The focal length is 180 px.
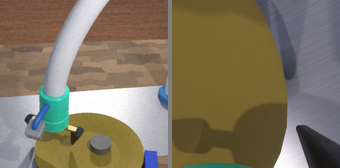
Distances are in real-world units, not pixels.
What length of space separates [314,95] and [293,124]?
0.098ft

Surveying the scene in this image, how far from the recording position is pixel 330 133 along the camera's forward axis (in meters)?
0.155

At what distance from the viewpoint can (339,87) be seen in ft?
0.445

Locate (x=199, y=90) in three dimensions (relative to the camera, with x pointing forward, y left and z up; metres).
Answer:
(0.119, 0.039, -0.004)

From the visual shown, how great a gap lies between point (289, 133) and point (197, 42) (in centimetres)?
10.3

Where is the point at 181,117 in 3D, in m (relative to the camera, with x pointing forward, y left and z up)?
(0.128, 0.055, -0.025)

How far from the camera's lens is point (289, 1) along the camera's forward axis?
0.345 feet

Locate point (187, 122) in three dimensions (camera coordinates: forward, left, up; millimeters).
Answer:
(130, 52, -29)

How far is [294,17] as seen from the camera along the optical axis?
0.110 m

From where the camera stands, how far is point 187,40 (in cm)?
10.0

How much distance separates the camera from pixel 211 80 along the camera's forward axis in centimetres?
11.3

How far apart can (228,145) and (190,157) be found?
39 mm

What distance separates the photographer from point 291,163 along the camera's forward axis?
0.167m

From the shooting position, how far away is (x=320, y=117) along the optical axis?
0.480ft

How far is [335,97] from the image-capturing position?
13.9 cm
